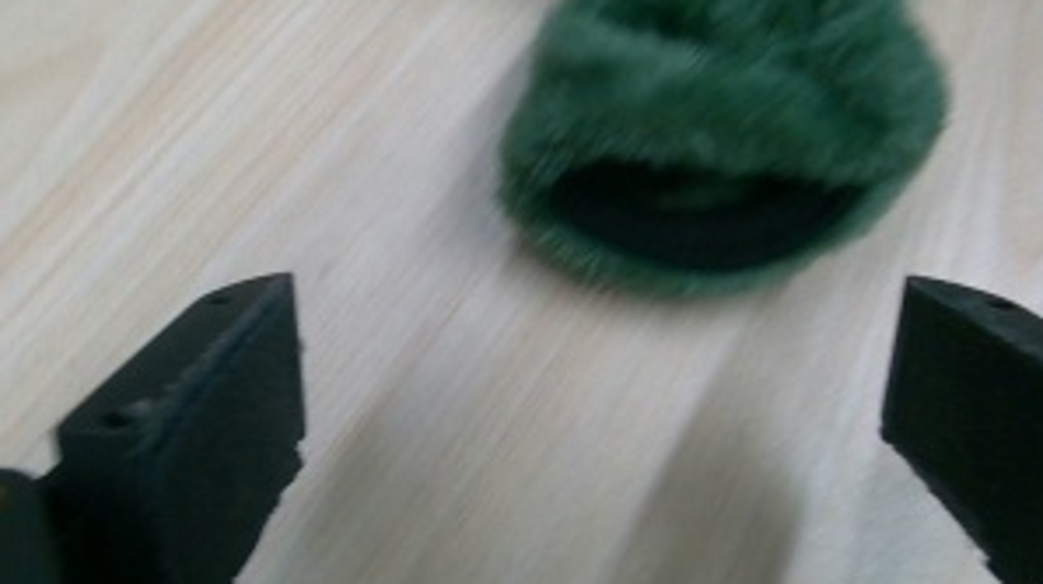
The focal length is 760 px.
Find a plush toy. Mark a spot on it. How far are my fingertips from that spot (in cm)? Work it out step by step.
Where the fingertips would meet: at (593, 320), depth ~ 11.4 cm
Plush toy: at (726, 120), depth ~ 11.1 cm
Ahead = object depth - fingertip depth = 11.1 - 11.4 = -0.3 cm
Right of the fingertips ~ 1.9 cm
Down from the fingertips ~ -2.9 cm
Straight-line distance = sqrt(ahead**2 + right**2 + down**2) = sqrt((-0.3)**2 + 1.9**2 + (-2.9)**2) = 3.5 cm
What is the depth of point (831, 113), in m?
0.111
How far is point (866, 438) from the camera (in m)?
0.121
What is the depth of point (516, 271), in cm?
13.0
